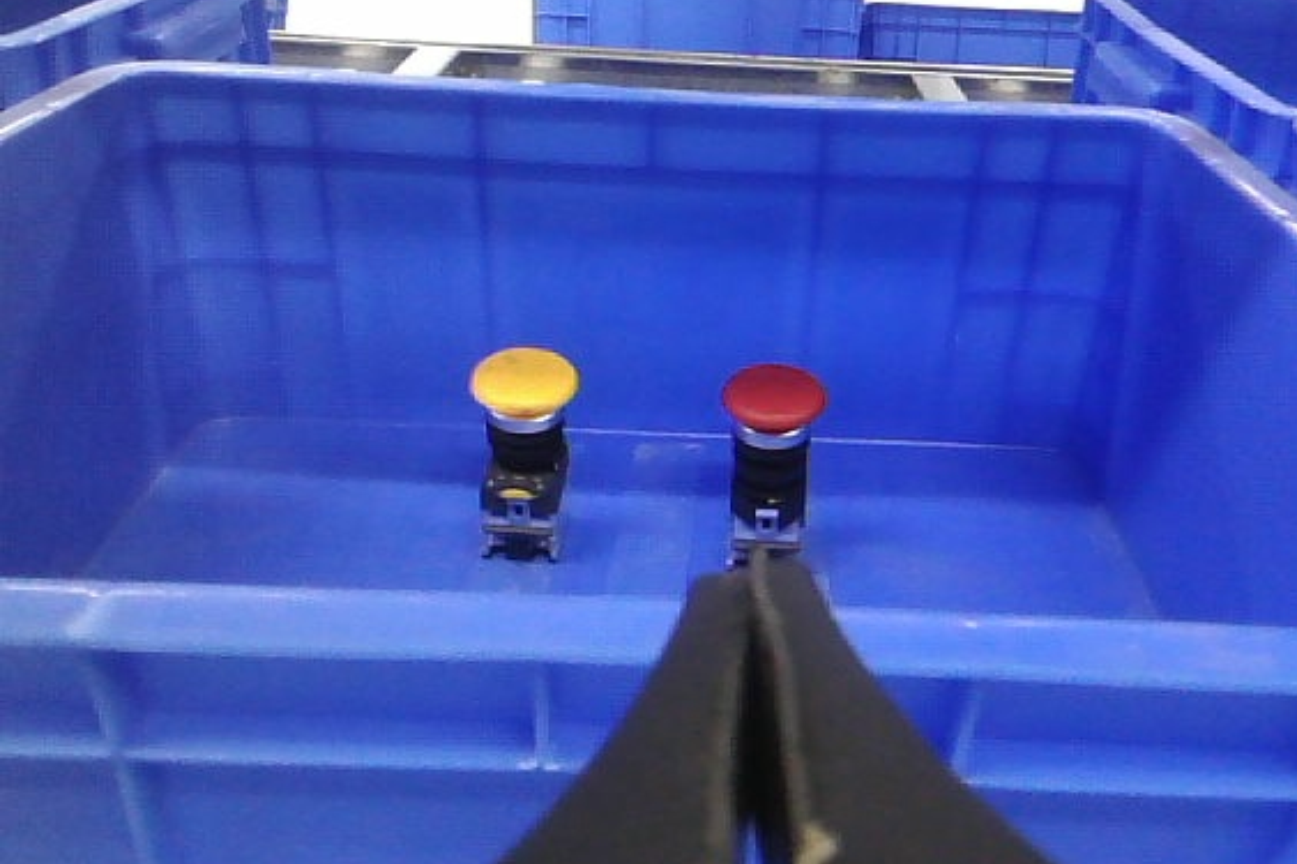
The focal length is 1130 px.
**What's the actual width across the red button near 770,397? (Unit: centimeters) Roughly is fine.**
Roughly 4 cm.

